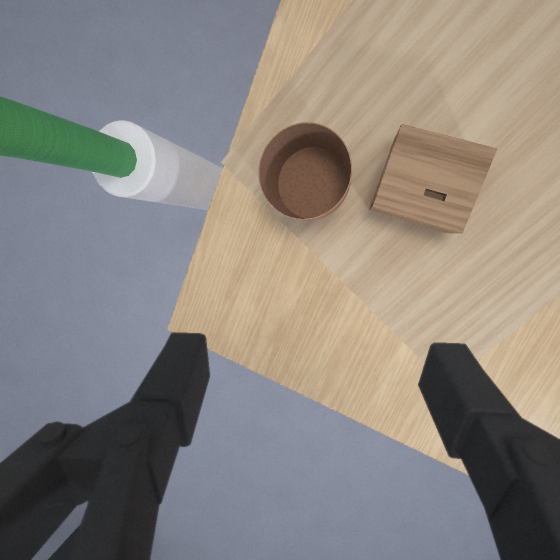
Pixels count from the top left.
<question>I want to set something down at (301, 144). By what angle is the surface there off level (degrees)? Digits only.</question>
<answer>85</answer>
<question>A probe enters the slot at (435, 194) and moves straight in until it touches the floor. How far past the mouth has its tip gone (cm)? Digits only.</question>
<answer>1</answer>
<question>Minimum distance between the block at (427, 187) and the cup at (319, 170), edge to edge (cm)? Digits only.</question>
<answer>3</answer>
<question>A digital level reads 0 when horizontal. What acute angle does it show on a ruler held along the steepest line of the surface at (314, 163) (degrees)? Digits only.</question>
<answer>0</answer>
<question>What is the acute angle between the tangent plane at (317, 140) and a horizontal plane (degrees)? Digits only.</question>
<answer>87</answer>
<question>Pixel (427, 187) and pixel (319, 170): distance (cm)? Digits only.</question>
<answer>12</answer>
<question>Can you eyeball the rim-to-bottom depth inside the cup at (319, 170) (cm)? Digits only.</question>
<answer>7</answer>
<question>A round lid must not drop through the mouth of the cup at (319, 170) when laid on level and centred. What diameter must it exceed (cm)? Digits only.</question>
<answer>8</answer>
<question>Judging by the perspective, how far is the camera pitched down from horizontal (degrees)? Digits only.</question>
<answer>76</answer>
